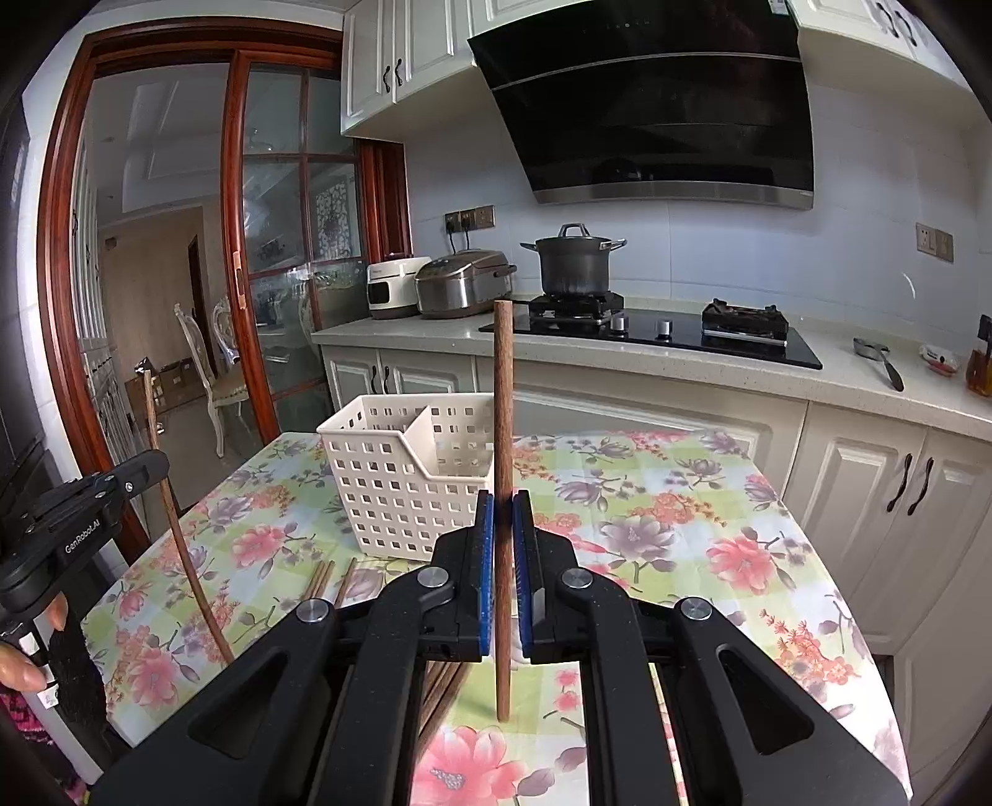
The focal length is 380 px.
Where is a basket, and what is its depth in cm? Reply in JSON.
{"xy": [408, 484], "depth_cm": 31.0}
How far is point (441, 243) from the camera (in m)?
1.57
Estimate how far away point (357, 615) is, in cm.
6.9
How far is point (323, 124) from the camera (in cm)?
123.2
